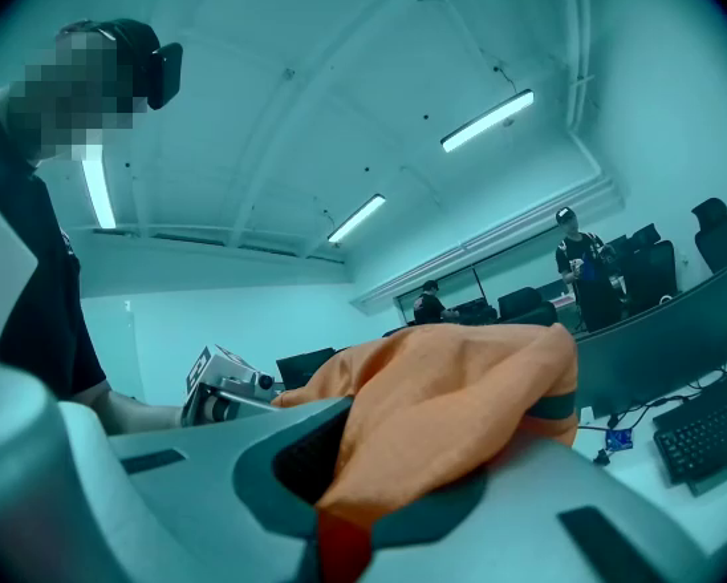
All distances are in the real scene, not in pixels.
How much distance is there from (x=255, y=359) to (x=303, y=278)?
1.82m

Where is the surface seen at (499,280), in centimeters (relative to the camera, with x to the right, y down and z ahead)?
(237.2, -19.3, 311.7)

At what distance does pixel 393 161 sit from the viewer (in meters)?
2.64

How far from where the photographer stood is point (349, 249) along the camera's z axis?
4.62m

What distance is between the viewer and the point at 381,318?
447.2cm

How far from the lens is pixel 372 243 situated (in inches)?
170.83

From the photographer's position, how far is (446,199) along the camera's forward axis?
3.29 metres

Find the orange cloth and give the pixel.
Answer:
(455,403)

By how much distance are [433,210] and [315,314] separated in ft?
9.62

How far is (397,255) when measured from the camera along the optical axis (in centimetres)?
396.1

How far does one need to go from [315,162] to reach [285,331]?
8.513 ft

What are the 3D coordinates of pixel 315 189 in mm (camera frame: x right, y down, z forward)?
(-730, -1548, 2810)

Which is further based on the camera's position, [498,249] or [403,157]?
[498,249]

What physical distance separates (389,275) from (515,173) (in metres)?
2.94

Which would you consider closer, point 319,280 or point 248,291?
point 248,291

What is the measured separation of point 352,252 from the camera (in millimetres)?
4724

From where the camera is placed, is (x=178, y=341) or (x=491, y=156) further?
(x=491, y=156)

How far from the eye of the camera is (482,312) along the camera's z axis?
2.47m
